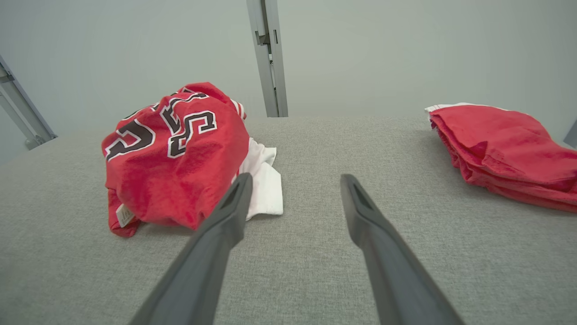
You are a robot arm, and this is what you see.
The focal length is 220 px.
The camera sees the spot at (x=323, y=186) at a depth of 253 mm.
The picture puts the spot at (x=297, y=290) at a depth of 170 mm.
Looking through the camera, the spot at (x=293, y=263) is about 186 mm away.
Of the spot at (x=403, y=76) and the spot at (x=180, y=197), the more distant from the viewpoint is the spot at (x=403, y=76).
Comparing the spot at (x=105, y=229) with the spot at (x=123, y=185), the nearer to the camera is the spot at (x=123, y=185).
Going straight from the spot at (x=105, y=229) to the spot at (x=293, y=263) covers 211 mm.
